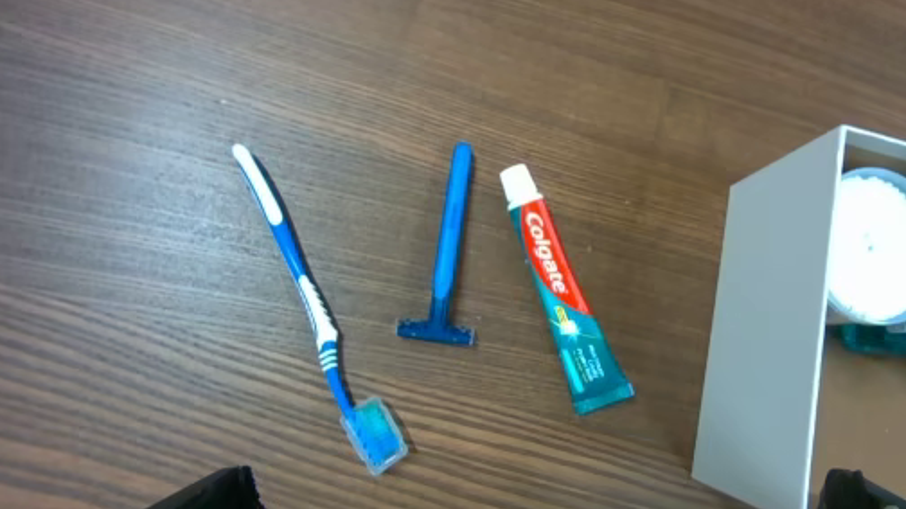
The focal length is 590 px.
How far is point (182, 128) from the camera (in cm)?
31.3
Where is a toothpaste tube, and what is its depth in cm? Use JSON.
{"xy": [563, 290], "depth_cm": 32.3}
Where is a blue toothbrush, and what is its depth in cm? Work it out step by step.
Position in the image: (315, 326)
Endpoints: (233, 147), (393, 465)
Apparent span = √((393 − 233)² + (465 − 147)²) = 356 px
True span ≈ 19.0 cm
Depth = focal length × true span ÷ apparent span = 590 × 19.0 ÷ 356 = 31.5 cm
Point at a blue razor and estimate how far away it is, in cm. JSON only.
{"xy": [450, 245], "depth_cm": 32.3}
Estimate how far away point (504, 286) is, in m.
0.34
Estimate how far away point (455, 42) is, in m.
0.35
